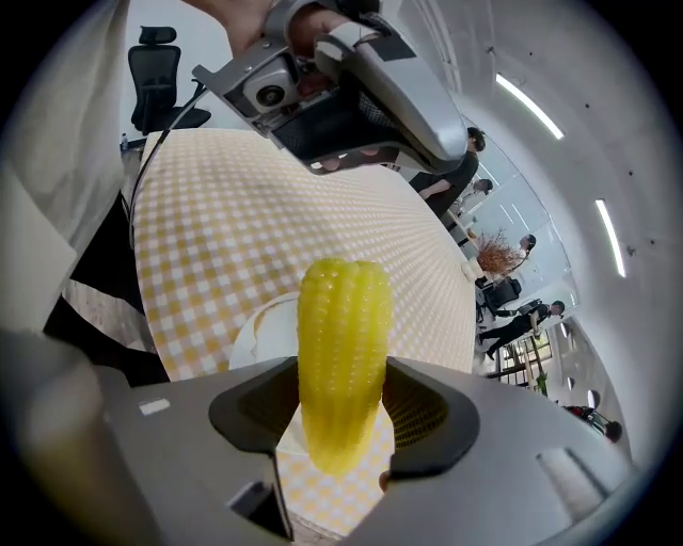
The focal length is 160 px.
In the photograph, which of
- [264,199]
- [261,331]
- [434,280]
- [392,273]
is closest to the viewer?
[261,331]

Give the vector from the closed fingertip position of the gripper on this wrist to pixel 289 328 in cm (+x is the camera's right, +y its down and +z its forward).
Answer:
(-4.5, 0.1, 4.6)

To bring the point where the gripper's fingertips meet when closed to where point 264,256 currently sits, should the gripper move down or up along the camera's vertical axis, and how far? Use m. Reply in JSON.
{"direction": "up", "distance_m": 0.075}

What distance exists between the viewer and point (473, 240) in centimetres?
234.1

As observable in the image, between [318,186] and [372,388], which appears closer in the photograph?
[372,388]

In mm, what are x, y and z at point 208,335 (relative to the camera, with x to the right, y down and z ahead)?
(-117, 53, 113)

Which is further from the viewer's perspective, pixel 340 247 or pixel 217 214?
pixel 340 247

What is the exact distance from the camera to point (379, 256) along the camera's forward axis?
0.315m

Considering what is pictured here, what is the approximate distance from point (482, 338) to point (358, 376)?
377.9 centimetres

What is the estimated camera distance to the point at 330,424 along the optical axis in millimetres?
86

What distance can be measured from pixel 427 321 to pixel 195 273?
381mm

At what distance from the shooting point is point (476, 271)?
0.587 metres

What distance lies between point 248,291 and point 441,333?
0.377m

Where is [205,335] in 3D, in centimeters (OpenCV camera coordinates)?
(-11.9, 5.3, 11.1)

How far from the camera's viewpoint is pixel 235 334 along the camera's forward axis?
0.127 meters

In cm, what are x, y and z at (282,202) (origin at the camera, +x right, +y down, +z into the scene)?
(-9.6, -11.8, 23.8)

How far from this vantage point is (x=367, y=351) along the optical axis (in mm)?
83

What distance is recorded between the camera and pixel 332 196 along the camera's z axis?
0.326 metres

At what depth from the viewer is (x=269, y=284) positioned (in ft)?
0.553

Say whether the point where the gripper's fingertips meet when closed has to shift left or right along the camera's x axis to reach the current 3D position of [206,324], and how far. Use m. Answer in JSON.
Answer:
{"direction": "left", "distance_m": 0.113}

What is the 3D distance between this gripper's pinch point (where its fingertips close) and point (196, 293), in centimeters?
13.5

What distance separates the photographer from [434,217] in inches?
33.84

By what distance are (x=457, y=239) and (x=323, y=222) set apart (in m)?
3.494

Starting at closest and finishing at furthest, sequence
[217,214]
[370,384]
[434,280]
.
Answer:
[370,384], [217,214], [434,280]

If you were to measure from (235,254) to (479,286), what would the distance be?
3.660 m

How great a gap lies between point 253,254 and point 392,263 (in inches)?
10.24

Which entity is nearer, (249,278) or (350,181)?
(249,278)
